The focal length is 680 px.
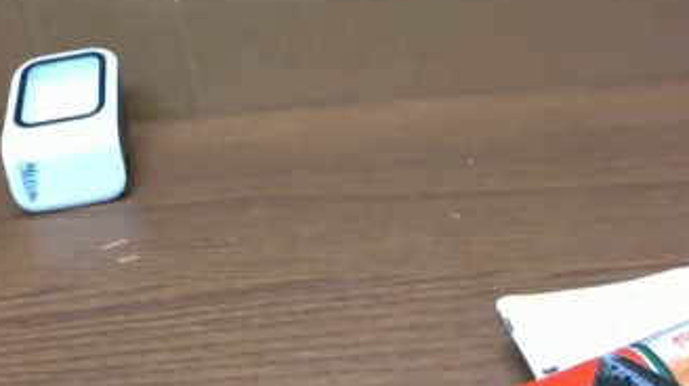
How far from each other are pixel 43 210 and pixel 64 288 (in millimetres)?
114

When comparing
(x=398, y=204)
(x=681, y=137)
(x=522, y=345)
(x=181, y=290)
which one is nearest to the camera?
(x=522, y=345)

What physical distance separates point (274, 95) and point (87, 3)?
0.642ft

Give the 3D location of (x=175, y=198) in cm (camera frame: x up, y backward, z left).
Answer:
(-0.4, -51.6, 13.1)

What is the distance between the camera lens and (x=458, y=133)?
57.5 centimetres

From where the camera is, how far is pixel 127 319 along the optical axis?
0.396m

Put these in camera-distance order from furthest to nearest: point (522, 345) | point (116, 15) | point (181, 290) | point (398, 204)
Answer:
point (116, 15), point (398, 204), point (181, 290), point (522, 345)

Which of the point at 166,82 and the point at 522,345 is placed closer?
the point at 522,345

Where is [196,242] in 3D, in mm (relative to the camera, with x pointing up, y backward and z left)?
(-34, -462, 102)

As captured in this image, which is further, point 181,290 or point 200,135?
point 200,135

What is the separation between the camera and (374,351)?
0.364m

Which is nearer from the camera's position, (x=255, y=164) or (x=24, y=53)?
(x=255, y=164)

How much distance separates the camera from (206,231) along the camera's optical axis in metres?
0.474

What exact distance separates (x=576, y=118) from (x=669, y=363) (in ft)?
1.153

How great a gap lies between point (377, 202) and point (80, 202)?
0.750 ft

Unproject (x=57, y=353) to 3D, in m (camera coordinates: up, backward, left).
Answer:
(-0.091, -0.373, 0.162)

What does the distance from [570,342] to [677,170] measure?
0.230m

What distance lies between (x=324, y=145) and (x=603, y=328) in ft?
0.977

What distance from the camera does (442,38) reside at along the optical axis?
0.616 m

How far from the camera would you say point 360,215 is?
47.7 cm

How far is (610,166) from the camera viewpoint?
51.0cm

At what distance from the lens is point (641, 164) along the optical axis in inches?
20.08

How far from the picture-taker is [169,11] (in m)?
0.602
